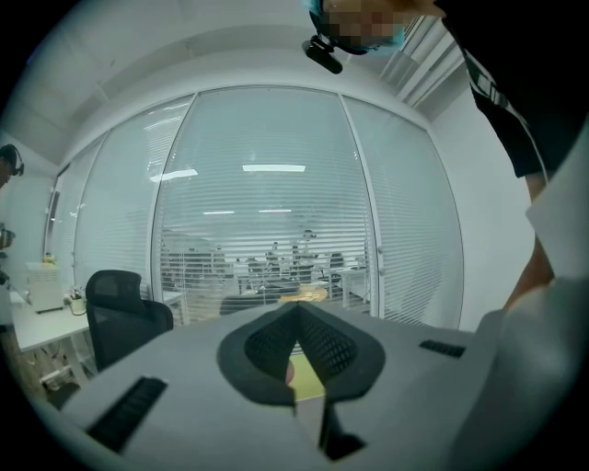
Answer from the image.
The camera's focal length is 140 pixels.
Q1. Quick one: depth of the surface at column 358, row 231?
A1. Approximately 61.5 cm.

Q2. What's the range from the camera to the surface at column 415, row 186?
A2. Roughly 72.2 cm.

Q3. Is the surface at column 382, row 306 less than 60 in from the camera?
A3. yep

